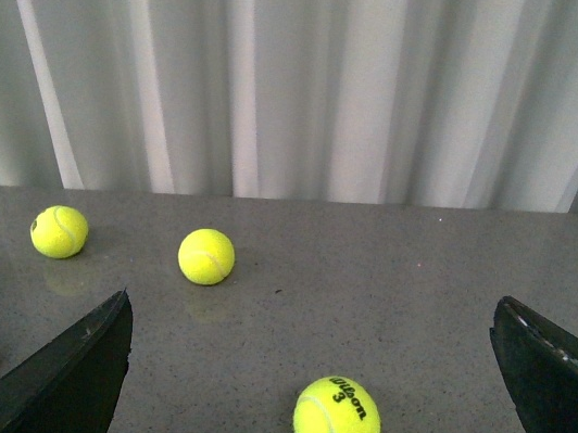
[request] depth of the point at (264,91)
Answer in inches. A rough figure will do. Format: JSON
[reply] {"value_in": 25}
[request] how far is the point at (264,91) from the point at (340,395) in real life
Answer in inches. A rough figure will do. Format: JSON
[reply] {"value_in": 18}
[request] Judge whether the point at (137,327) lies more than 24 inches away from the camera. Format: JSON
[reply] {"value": false}
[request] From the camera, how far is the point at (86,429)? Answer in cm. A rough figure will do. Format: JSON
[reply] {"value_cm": 8}
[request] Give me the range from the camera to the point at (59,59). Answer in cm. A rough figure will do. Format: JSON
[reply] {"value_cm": 61}
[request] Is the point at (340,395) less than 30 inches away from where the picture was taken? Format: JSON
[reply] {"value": true}
